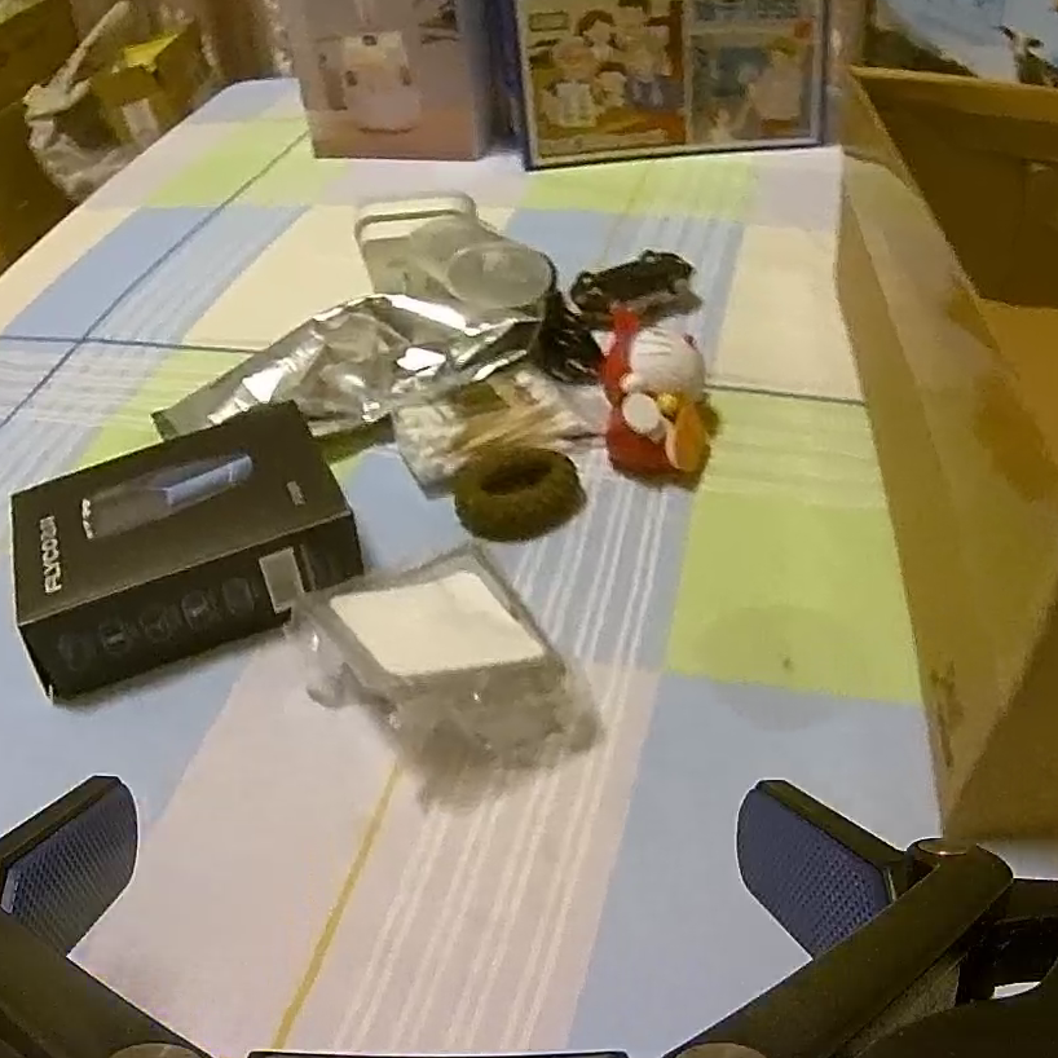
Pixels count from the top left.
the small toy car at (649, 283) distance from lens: 47.1 centimeters.
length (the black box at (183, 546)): 12.3 centimeters.
